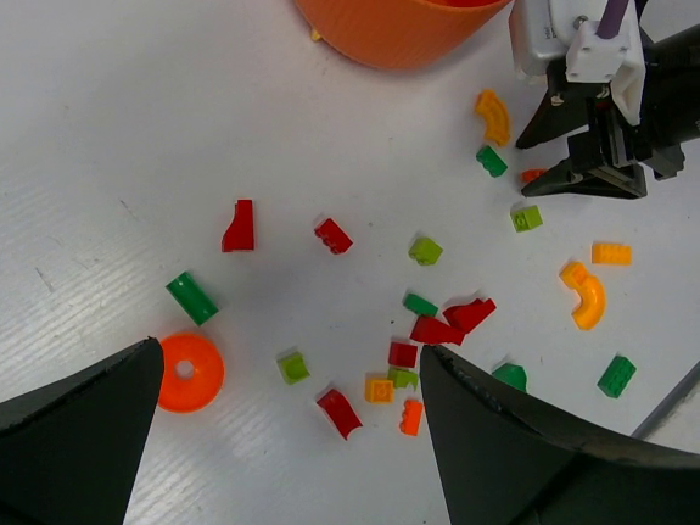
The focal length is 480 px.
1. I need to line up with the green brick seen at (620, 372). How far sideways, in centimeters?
26.2 cm right
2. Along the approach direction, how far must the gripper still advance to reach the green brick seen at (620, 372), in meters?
0.122 m
